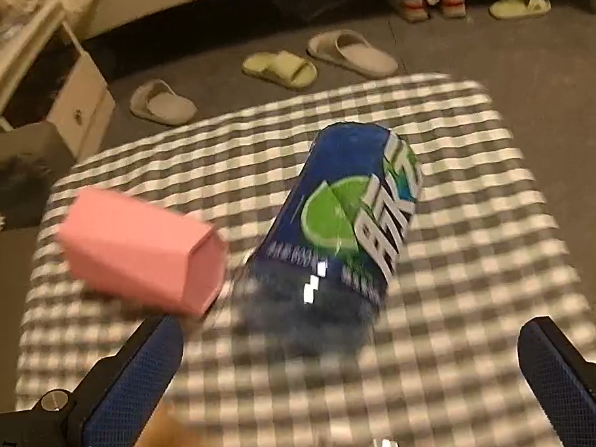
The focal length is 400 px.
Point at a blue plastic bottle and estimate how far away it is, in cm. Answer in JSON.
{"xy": [314, 284], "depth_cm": 16.8}
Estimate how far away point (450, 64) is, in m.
1.088
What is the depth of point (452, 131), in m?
0.281
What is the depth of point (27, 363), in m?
0.208
